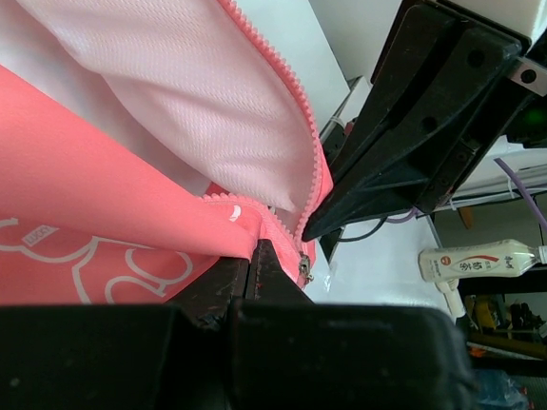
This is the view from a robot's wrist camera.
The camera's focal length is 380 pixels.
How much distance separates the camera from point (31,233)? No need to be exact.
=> 16 centimetres
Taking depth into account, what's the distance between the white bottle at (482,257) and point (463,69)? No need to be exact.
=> 63 centimetres
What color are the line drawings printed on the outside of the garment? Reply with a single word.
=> White
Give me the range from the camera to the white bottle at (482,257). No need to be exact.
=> 69 centimetres
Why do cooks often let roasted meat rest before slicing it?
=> Resting helps the meat hold on to its juices, so less runs out when it is cut.
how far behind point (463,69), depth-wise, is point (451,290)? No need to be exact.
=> 65 centimetres
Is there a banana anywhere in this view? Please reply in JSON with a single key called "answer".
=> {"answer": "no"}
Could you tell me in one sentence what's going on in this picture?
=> Black gripper parts are close to a coral-pink zippered garment with a pale pink lining, with a white surface and a labelled bottle in the background.
